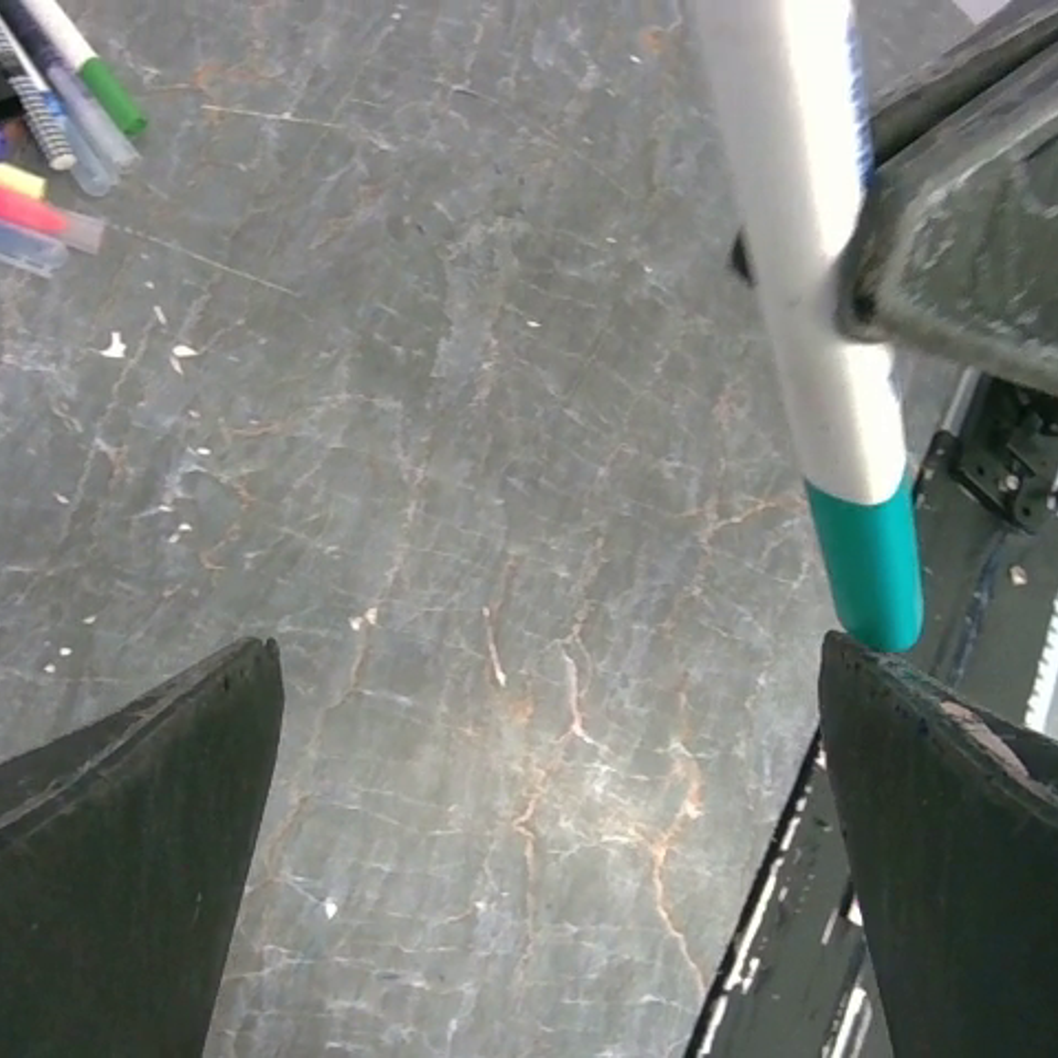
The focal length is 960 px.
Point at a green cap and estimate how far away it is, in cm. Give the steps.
Location: (98, 76)
Edge pixels: (86, 62), (139, 132)
Apparent size = √((139 - 86)² + (132 - 62)²) = 88 px
True size ≈ 3.5 cm
Depth = focal length × true size / apparent size = 960 × 3.5 / 88 = 38.2 cm
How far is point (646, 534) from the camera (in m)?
0.451
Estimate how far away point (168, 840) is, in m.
0.103
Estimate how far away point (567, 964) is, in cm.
38.1
